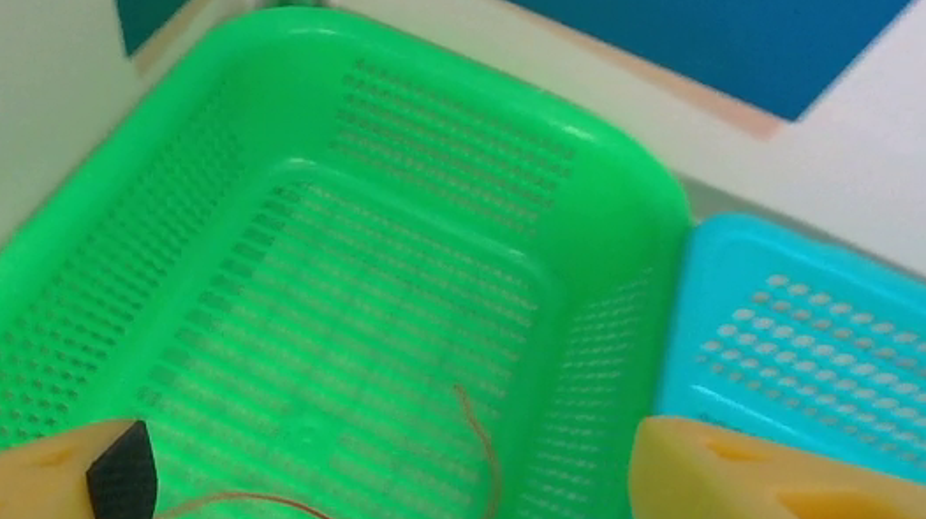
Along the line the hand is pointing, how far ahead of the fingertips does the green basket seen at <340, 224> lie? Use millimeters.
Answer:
291 millimeters
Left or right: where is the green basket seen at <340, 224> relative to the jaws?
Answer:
left
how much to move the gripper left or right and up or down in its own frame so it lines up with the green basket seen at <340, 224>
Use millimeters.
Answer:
left 26 millimeters, down 119 millimeters
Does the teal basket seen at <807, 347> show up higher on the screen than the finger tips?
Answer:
yes
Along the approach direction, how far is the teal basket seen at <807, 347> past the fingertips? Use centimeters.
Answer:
21.1 centimeters
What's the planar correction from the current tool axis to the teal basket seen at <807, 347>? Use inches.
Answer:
right 8.4 inches, down 5.8 inches
